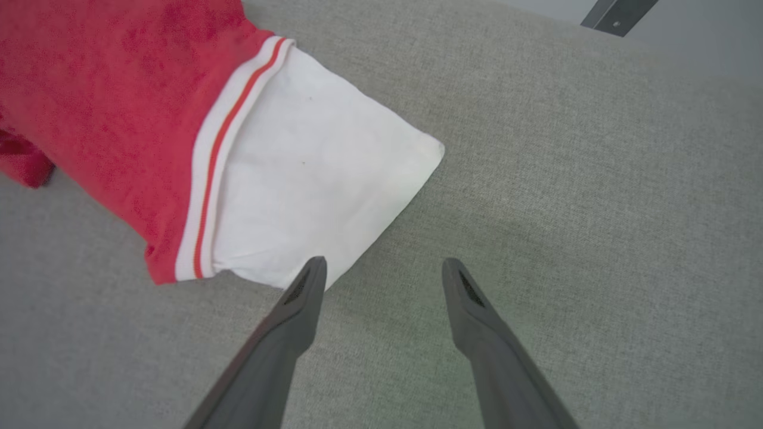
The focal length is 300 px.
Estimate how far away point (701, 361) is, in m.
0.157
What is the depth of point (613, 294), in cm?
16.2
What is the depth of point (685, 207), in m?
0.176
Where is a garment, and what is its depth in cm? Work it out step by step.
Location: (144, 102)
Edges: (124, 219), (258, 29)
Size in the image = sqrt((258 - 124)^2 + (219 - 29)^2) = 232 px
Physical size: about 13.8 cm
Depth = focal length * physical size / size in the image = 300 * 13.8 / 232 = 17.8 cm
